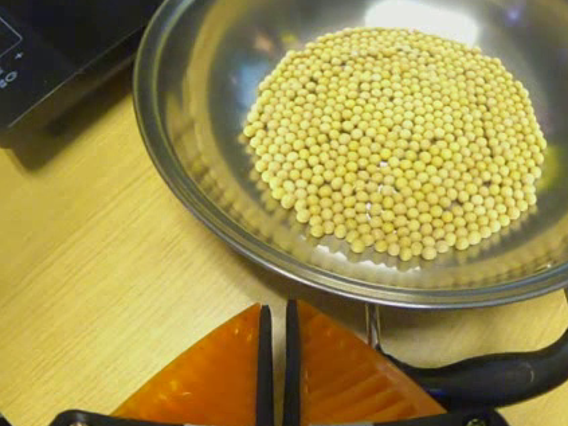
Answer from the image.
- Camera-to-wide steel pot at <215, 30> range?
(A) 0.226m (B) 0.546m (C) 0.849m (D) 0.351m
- A
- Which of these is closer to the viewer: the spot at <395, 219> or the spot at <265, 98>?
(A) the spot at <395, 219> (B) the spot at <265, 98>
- A
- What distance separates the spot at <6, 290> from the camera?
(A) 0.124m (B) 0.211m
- B
